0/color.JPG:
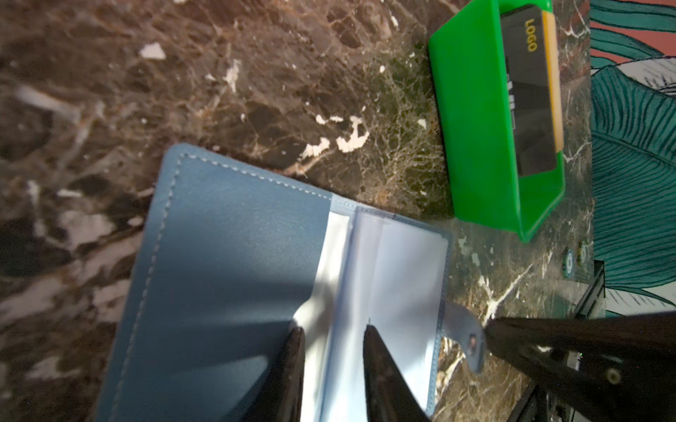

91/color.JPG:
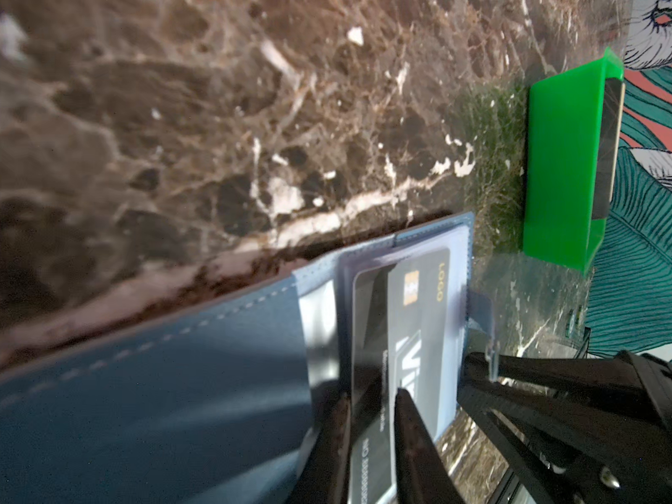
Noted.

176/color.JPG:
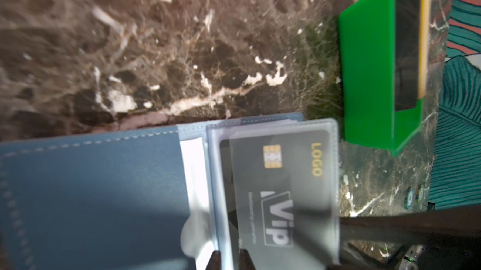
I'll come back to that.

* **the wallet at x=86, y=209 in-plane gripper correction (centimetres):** left: 5.0; up: 4.3
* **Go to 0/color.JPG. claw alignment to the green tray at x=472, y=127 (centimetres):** right: 8.3; up: 6.3
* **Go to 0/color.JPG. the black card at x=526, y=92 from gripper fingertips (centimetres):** 16.7
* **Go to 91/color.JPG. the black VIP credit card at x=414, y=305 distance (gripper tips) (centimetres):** 3.6
